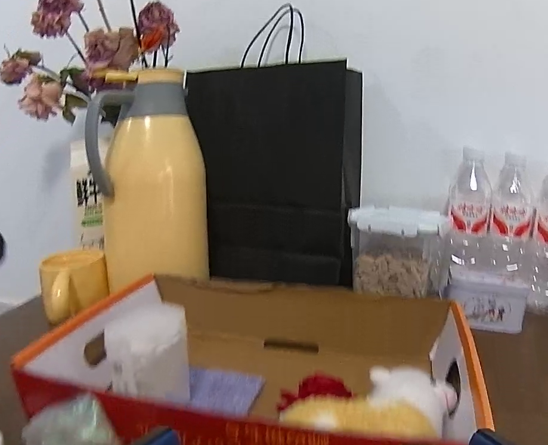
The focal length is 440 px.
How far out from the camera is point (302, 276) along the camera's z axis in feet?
1.98

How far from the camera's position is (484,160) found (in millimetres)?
599

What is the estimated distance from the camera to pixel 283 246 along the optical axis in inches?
24.03

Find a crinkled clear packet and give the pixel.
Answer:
(66, 433)

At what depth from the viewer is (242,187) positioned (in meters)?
0.63

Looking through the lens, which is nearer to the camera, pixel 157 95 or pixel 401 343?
pixel 401 343

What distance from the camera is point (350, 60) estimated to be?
0.65 metres

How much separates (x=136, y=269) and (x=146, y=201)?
0.276ft

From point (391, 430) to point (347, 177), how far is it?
0.40 m

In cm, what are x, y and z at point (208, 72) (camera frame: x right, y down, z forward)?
(-9.9, -22.6, 63.2)

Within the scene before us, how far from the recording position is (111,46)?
55.3 centimetres

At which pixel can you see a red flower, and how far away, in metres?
[319,386], 0.311 metres

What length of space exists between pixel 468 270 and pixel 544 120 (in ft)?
0.86

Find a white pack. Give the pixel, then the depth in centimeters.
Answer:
(149, 353), 29.7 centimeters

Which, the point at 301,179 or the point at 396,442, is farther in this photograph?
the point at 301,179

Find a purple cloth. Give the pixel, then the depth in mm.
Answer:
(224, 389), 364 mm

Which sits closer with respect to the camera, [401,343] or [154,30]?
[401,343]

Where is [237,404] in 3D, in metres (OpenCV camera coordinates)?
(-0.032, 0.147, 0.340)

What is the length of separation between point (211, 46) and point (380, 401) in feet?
2.17

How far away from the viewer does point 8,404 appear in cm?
34.2

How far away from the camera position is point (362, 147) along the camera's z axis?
0.67 meters
